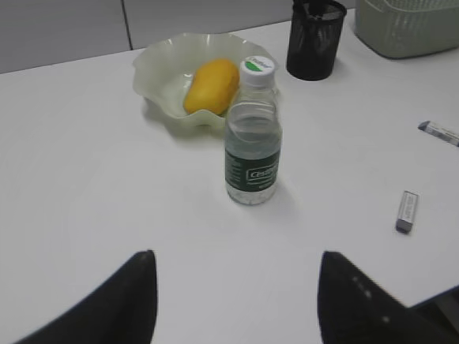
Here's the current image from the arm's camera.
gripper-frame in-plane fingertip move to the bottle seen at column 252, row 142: Right by 0.020 metres / down by 0.032 metres.
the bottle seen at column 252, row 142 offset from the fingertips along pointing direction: 0.262 metres.
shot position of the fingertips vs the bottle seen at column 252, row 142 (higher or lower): Lower.
